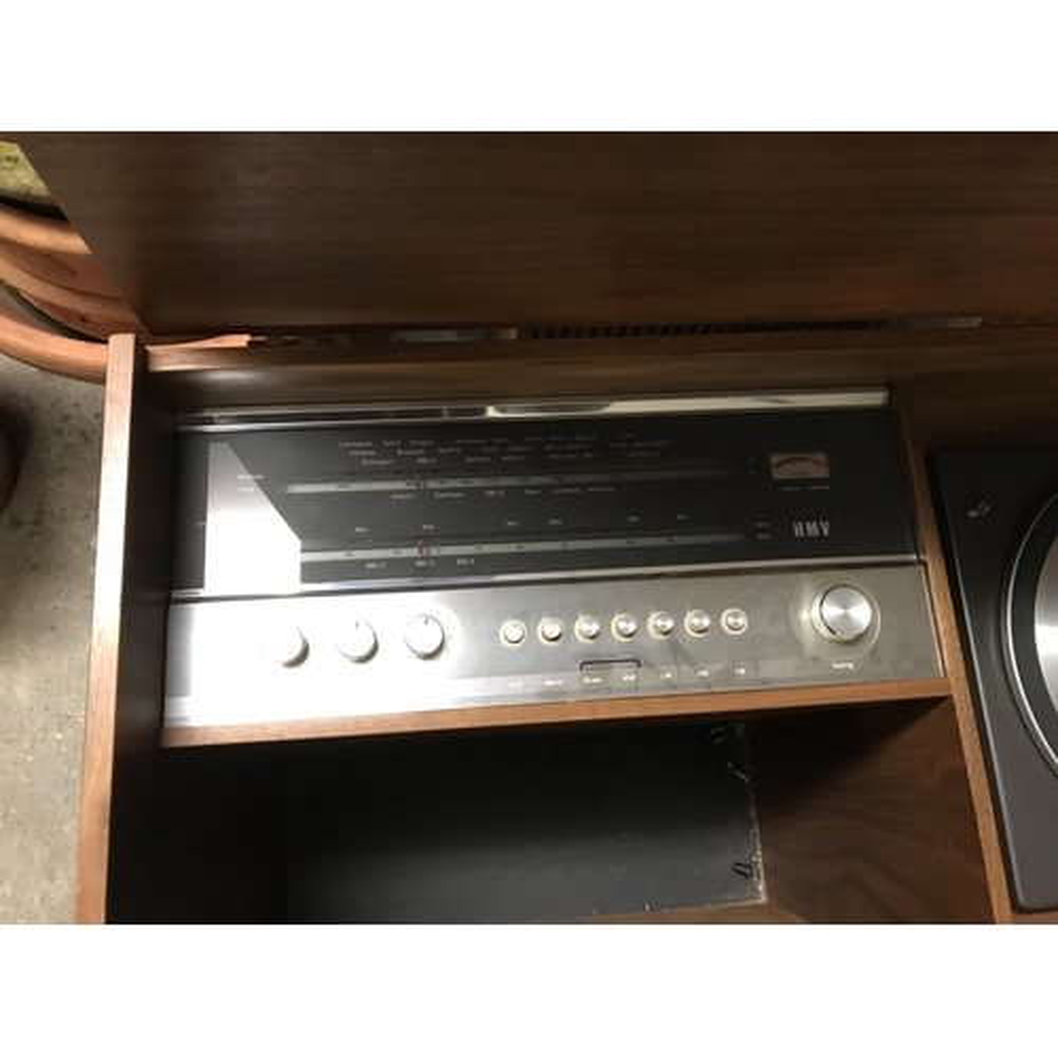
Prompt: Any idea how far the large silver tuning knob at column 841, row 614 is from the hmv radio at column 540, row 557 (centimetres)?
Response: ~18.6cm

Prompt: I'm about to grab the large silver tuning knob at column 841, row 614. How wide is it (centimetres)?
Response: Maybe 3.9cm.

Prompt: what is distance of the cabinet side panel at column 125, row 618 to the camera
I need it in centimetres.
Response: That's 65.5cm.

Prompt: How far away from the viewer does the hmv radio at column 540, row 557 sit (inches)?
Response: It's roughly 29.0in from the lens.

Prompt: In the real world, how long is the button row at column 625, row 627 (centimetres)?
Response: I make the button row at column 625, row 627 about 14.9cm.

